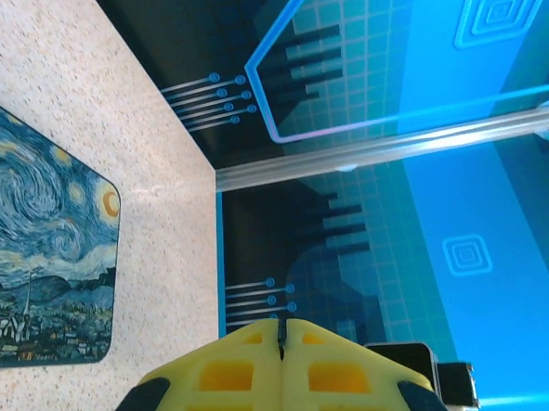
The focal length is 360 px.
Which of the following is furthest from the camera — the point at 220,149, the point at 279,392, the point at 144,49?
the point at 220,149

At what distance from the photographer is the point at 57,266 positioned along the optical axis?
0.687 feet

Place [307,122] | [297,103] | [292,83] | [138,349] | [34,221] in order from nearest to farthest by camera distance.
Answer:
[34,221], [138,349], [292,83], [297,103], [307,122]

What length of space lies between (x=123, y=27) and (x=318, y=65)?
301 mm

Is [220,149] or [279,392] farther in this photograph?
[220,149]

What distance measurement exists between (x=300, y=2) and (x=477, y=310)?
0.588m

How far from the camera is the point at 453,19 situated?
54.5cm

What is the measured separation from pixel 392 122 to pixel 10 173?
695 mm

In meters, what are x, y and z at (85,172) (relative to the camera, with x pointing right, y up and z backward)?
(-0.130, 0.023, -0.250)

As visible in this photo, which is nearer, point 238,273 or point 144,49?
point 144,49

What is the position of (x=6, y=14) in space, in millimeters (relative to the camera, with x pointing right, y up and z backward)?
(-224, 160, -304)

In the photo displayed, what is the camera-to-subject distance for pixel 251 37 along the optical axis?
54.1 centimetres

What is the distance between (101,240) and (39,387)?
125 mm

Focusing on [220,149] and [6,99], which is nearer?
[6,99]

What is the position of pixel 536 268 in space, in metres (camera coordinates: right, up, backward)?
(0.473, -0.114, -0.641)

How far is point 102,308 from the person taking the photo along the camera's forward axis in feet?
0.794

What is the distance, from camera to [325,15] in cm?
52.1

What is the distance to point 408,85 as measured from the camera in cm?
66.0

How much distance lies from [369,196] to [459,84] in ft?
0.890

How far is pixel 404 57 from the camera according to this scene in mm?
601

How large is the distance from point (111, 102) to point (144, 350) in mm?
295

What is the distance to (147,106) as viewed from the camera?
1.738 feet

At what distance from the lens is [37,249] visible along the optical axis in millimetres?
198
